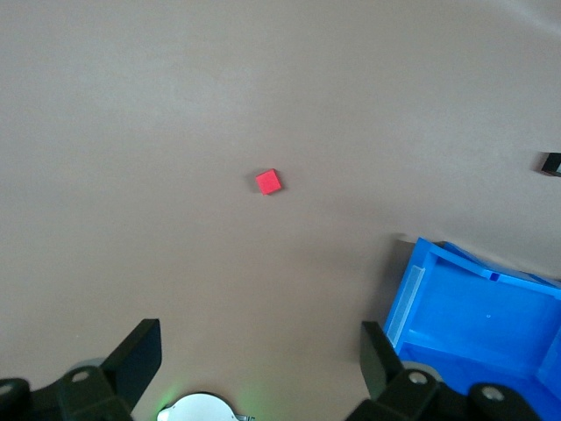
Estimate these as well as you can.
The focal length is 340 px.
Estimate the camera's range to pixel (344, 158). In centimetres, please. Approx. 61.4 centimetres
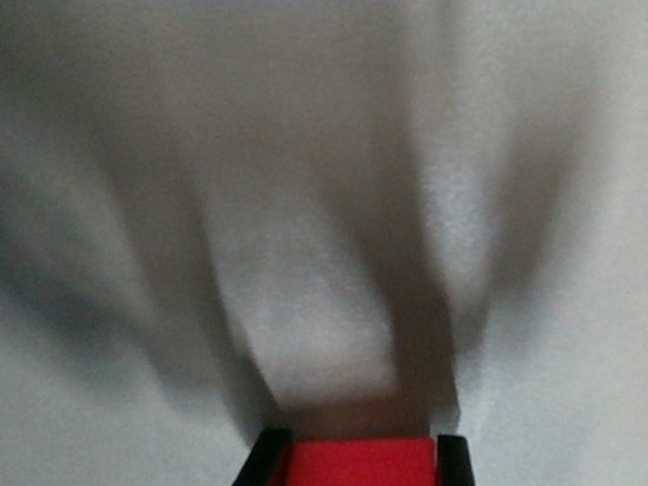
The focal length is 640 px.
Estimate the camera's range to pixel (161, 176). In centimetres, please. Approx. 12.7 centimetres
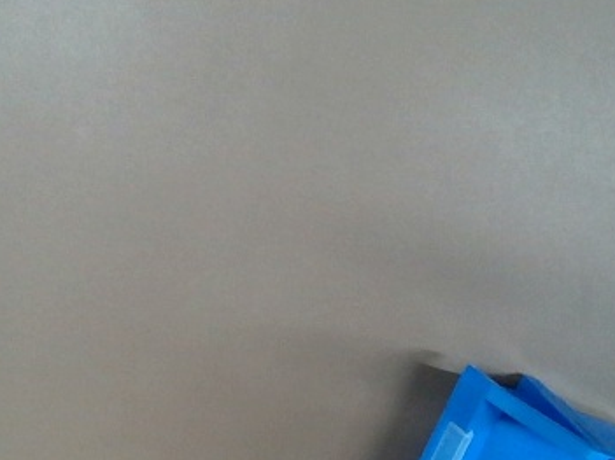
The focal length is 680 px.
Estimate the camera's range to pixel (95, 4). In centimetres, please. Approx. 53.6 centimetres
